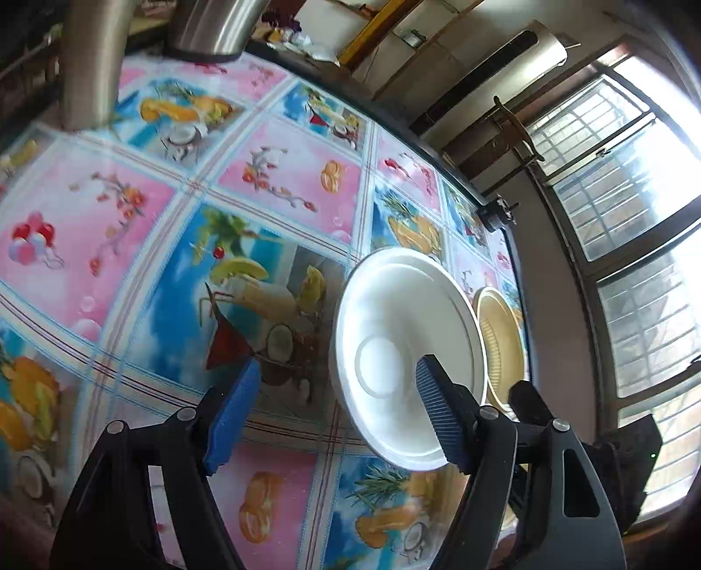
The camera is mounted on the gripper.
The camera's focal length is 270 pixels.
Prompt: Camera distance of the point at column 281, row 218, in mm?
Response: Roughly 204 millimeters.

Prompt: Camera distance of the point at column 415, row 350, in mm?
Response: Roughly 221 millimeters.

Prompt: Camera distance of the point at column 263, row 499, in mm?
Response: Roughly 119 millimeters.

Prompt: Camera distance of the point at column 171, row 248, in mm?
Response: Roughly 148 millimeters.

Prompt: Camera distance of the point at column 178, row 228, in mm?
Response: Roughly 155 millimeters.

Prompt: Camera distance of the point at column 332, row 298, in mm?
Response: Roughly 202 millimeters.

